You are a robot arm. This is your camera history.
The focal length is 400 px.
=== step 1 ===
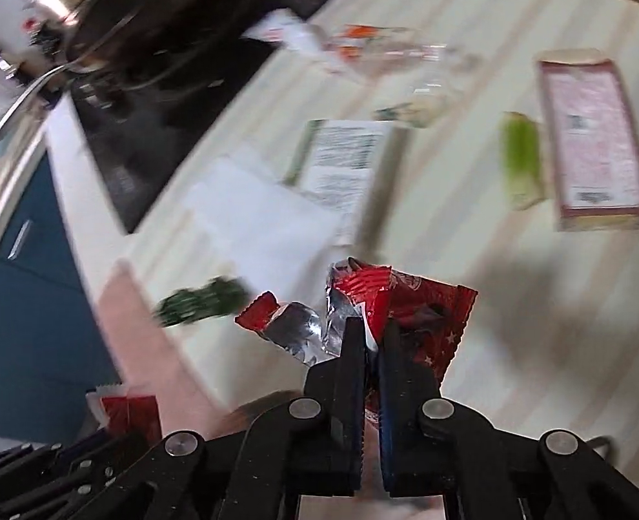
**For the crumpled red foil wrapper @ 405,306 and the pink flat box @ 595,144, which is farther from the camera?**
pink flat box

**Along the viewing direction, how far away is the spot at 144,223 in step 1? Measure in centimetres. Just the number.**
39.2

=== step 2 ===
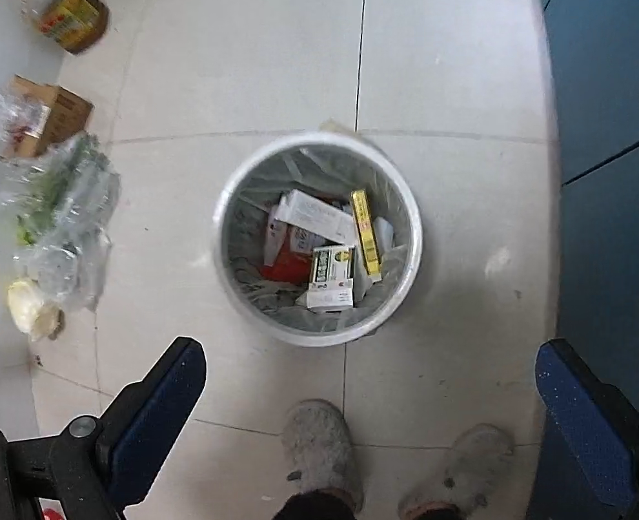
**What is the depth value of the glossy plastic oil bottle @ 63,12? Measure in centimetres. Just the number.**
71.4

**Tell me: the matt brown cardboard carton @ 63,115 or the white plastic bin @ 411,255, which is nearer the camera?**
white plastic bin

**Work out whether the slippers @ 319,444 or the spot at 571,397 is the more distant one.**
slippers @ 319,444

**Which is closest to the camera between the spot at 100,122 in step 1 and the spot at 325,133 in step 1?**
spot at 325,133 in step 1

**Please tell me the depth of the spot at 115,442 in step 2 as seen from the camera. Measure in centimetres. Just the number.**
7.2

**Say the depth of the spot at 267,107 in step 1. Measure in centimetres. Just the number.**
34.6

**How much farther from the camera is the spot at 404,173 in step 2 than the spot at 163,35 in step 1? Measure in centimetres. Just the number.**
34.1

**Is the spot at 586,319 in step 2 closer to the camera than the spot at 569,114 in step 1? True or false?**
false

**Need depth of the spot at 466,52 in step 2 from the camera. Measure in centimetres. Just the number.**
66.9

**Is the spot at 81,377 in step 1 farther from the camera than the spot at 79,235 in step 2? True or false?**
true

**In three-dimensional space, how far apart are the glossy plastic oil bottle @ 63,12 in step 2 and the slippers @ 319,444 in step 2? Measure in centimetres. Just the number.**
113.9

